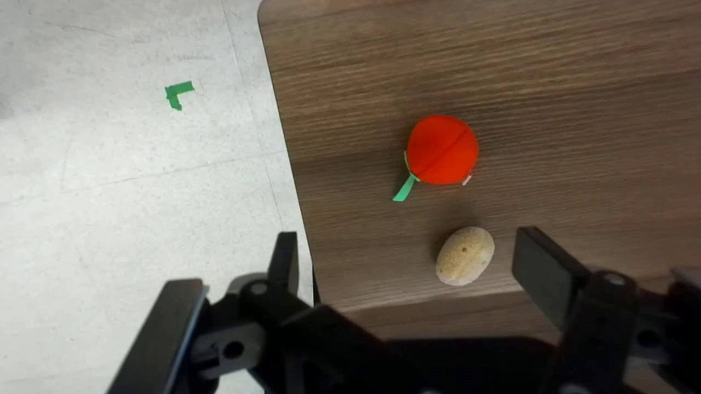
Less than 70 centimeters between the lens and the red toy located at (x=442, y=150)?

yes

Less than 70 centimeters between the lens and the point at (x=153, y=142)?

no

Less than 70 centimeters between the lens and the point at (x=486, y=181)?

yes

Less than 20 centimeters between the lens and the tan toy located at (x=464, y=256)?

no

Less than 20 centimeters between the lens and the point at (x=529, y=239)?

yes

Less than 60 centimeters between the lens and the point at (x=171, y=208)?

no

